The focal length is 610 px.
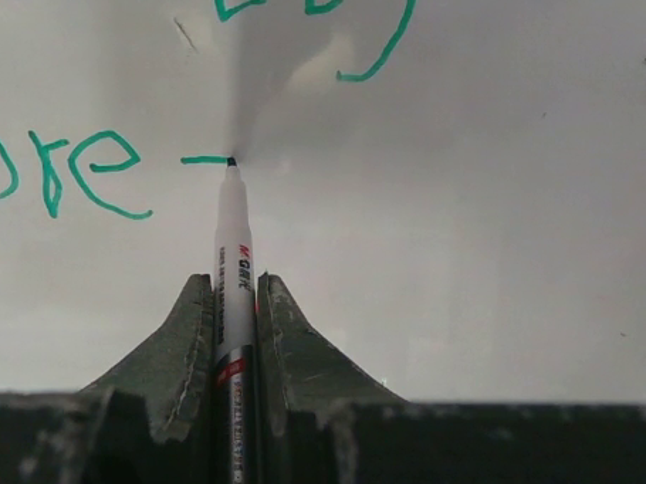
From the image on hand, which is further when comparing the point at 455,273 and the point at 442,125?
the point at 455,273

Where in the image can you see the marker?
(233,230)

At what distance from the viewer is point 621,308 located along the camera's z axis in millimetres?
242

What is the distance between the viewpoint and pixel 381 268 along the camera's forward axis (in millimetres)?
224

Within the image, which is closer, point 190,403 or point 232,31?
point 190,403

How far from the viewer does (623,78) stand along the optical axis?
0.585 feet

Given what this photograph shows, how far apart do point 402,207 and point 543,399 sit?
0.13 m

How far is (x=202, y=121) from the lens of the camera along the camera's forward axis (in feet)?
0.59

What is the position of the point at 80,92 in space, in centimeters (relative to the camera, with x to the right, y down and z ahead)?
(-7.2, -4.4, 17.1)

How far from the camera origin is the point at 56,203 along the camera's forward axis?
19.8 centimetres

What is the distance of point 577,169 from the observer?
7.82 inches

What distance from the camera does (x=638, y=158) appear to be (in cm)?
19.7

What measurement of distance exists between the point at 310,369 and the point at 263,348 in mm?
12

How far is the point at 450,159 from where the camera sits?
0.19m

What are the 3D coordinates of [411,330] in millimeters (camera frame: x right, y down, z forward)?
(33, 34, 247)

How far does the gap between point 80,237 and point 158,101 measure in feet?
0.21

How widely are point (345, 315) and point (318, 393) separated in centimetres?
16.1

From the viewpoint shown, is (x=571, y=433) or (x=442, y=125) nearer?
(x=571, y=433)
